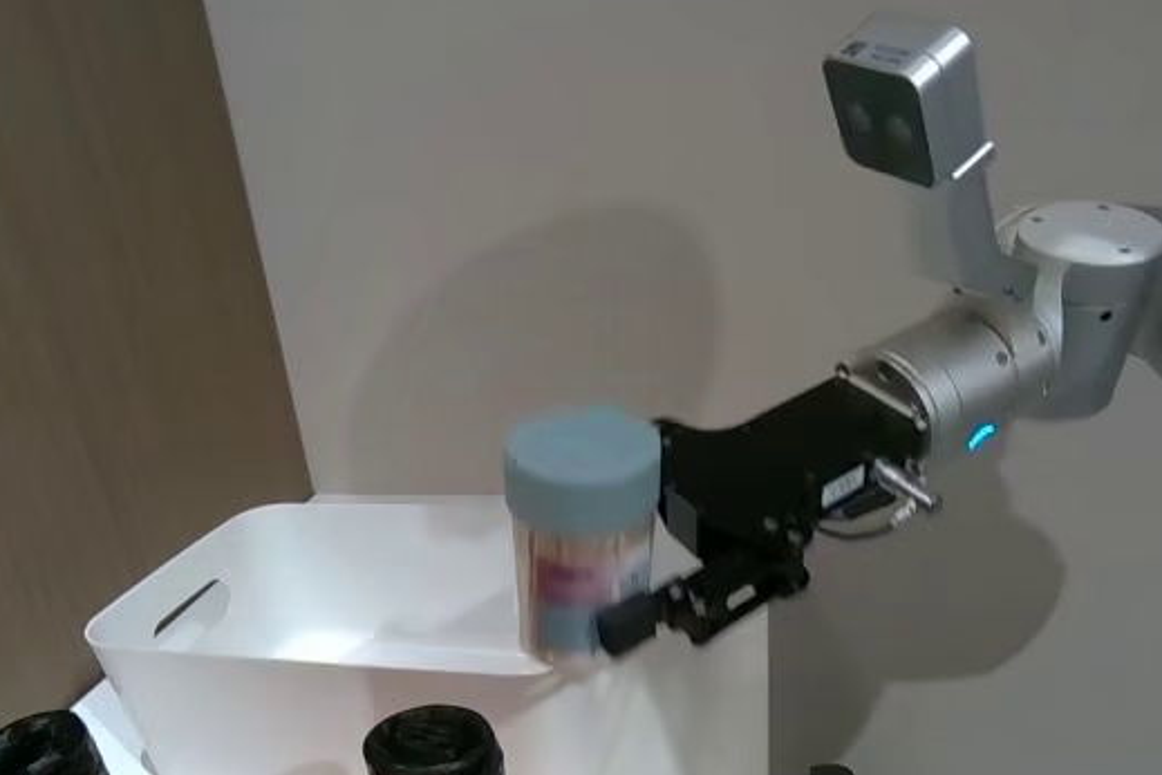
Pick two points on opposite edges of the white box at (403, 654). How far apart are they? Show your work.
True size ~ 36.6 cm
Edge pixels: (88, 626), (670, 678)
Apparent size = sqrt((670 - 88)**2 + (678 - 626)**2) = 584 px
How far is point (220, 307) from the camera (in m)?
0.798
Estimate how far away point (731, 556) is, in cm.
29.5
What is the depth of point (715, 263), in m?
0.802
